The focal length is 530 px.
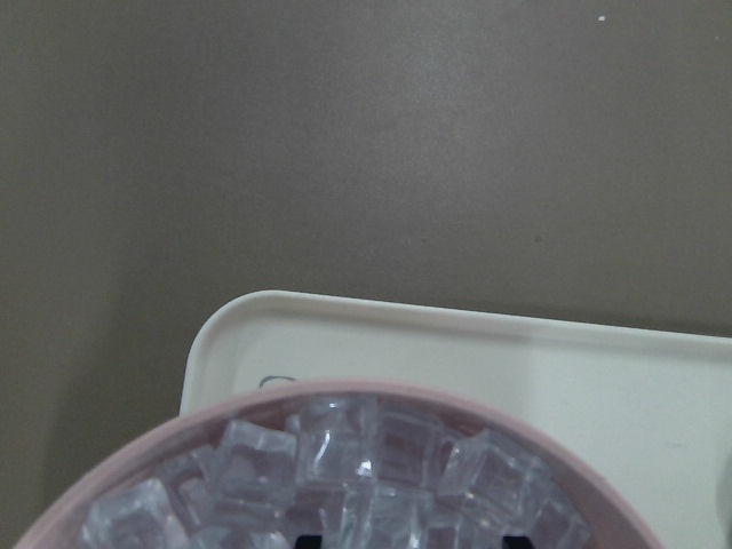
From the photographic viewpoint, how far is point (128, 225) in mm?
240

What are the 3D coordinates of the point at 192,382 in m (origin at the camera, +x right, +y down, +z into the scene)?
(-0.073, 0.046, 0.222)

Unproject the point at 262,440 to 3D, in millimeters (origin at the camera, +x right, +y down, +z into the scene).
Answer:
(-31, 50, 157)

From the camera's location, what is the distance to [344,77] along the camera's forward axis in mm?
257

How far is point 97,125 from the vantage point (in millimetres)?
245

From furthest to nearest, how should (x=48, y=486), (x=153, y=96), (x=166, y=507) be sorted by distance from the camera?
(x=153, y=96) → (x=48, y=486) → (x=166, y=507)

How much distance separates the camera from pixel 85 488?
221mm

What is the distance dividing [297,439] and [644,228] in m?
0.196

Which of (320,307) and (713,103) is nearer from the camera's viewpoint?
(320,307)

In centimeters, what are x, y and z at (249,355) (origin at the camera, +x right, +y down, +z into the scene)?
(-5.2, 3.6, 23.2)

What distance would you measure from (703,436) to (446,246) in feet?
0.476

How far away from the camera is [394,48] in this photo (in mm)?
261

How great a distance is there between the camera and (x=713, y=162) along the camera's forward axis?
26.3 centimetres

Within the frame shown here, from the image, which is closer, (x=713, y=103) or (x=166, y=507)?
(x=166, y=507)

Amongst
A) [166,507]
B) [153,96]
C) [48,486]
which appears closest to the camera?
[166,507]

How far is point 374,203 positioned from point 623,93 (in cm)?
13.9

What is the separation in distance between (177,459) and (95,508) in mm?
24

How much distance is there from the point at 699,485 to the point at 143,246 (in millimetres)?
272

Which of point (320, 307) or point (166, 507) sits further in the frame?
point (320, 307)

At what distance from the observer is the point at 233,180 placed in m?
0.246

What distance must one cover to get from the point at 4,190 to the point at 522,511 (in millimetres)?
250

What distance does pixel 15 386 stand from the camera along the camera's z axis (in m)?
0.226

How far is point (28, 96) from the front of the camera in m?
0.245
